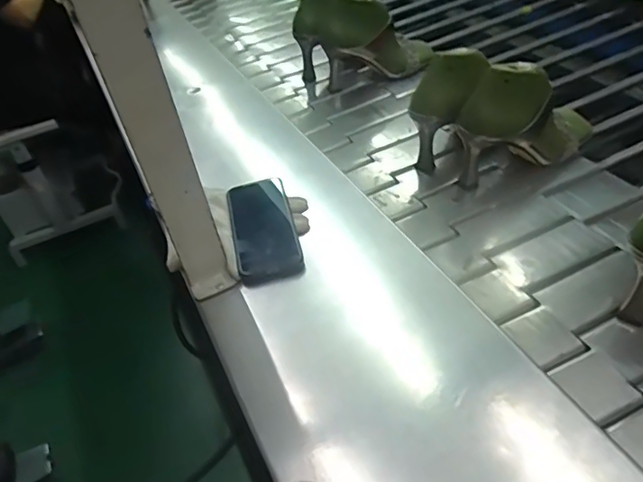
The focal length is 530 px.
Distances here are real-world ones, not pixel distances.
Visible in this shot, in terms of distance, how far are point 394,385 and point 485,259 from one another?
238 millimetres

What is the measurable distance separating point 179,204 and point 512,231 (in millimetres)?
405

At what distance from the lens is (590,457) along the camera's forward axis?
1.391ft

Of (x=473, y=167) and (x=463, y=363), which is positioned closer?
(x=463, y=363)

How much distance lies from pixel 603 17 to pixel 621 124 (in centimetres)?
39.4

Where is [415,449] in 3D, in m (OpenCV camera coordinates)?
(0.074, 0.168, 0.438)

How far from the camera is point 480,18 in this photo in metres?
1.157

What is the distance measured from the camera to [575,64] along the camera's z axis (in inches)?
37.42

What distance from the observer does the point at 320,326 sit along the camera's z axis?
1.780 ft

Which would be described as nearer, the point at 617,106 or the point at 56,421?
the point at 617,106

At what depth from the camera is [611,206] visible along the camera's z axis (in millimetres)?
684

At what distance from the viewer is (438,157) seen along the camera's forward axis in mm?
799

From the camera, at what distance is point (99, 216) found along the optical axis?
73.48 inches

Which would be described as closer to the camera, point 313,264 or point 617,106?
point 313,264

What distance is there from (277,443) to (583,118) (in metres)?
0.661

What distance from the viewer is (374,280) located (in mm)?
574

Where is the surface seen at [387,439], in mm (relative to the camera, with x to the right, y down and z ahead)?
(53, 165, 447)

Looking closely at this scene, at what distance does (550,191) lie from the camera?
2.348 ft

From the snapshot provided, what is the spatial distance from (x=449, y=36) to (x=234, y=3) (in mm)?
697

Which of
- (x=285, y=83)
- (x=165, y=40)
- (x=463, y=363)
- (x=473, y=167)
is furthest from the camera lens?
(x=165, y=40)

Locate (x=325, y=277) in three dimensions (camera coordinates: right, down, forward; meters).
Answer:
(0.003, 0.041, 0.585)

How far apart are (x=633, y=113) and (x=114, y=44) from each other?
0.747 meters

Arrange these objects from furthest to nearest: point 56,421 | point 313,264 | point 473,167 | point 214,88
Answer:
point 56,421 → point 214,88 → point 473,167 → point 313,264
